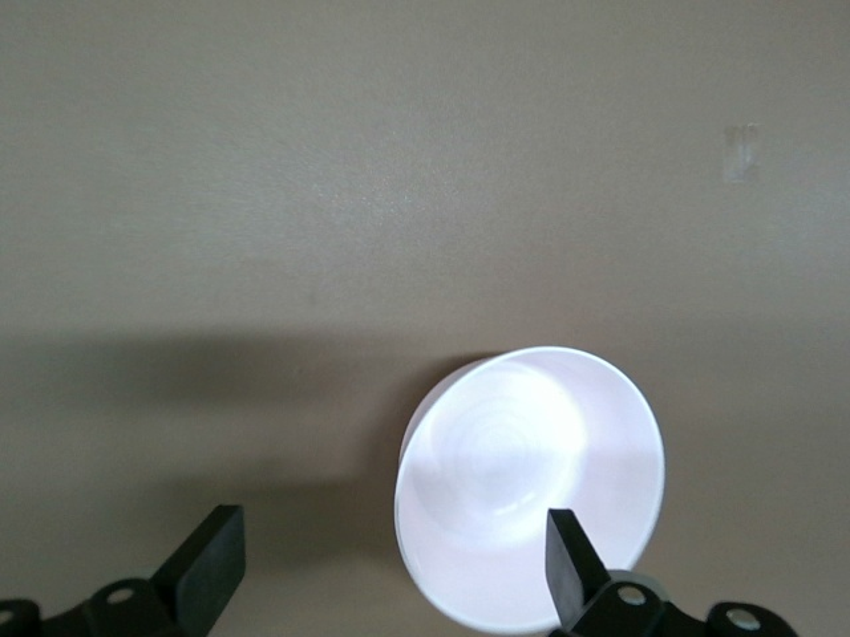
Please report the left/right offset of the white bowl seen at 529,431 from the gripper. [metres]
0.058 metres to the right
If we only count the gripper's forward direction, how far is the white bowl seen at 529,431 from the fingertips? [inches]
approx. 3.2 inches
